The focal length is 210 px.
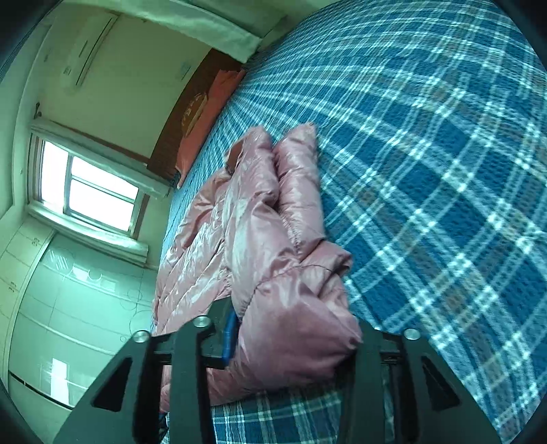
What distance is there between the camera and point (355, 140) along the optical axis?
0.560ft

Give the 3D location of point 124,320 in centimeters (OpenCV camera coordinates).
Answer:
(-178.5, 107.0, 182.7)

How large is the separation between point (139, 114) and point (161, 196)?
94.1cm

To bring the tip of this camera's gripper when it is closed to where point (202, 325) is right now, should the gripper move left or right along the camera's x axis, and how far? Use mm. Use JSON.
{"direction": "left", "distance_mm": 29}

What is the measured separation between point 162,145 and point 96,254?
6.033 ft

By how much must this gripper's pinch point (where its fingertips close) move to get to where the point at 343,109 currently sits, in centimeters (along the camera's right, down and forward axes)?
(7.4, -16.9, 6.9)

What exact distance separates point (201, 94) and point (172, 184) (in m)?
0.992

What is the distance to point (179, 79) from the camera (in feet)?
4.925

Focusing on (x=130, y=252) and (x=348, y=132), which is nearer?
(x=348, y=132)

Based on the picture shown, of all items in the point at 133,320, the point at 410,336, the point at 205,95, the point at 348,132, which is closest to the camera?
the point at 410,336

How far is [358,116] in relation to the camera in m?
0.176

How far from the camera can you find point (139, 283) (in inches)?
92.50

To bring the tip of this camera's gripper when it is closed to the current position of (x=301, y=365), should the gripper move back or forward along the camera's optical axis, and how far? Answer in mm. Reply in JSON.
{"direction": "back", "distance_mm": 64}

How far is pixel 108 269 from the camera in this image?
6.994 feet

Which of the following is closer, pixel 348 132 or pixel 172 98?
pixel 348 132

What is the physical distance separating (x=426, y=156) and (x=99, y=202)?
123.39 inches

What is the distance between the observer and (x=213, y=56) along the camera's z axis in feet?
4.580

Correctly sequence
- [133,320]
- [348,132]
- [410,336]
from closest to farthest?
[410,336] < [348,132] < [133,320]

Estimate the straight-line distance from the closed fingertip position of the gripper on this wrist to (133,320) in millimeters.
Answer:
2681

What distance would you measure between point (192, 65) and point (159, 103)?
0.504 metres

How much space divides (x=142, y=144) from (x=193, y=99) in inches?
32.04

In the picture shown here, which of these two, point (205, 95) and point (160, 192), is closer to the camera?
point (205, 95)

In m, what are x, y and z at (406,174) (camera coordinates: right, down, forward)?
(0.089, -0.037, 0.120)

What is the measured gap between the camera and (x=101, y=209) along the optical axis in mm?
2109

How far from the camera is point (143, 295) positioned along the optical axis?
2259 millimetres

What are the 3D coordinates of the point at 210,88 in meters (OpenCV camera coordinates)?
(-0.569, -1.223, 1.462)

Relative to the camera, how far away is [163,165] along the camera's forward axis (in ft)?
6.245
